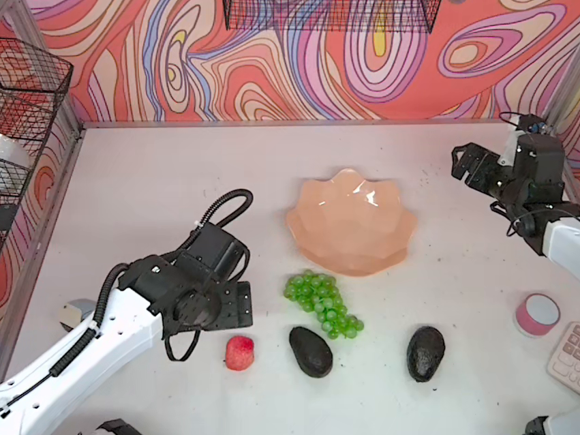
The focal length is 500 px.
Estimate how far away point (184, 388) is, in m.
0.85
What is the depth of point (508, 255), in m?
1.01
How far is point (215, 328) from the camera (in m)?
0.72
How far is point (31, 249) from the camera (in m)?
1.06
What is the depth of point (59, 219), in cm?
105.3
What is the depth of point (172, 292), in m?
0.54
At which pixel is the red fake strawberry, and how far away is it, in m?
(238, 356), 0.825 m
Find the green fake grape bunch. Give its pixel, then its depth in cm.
(319, 294), 90.0 cm
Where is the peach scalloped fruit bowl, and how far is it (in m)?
(354, 226), 1.033 m
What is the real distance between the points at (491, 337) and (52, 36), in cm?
105.9
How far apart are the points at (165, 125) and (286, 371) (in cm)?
69.8
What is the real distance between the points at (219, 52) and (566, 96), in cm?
83.8
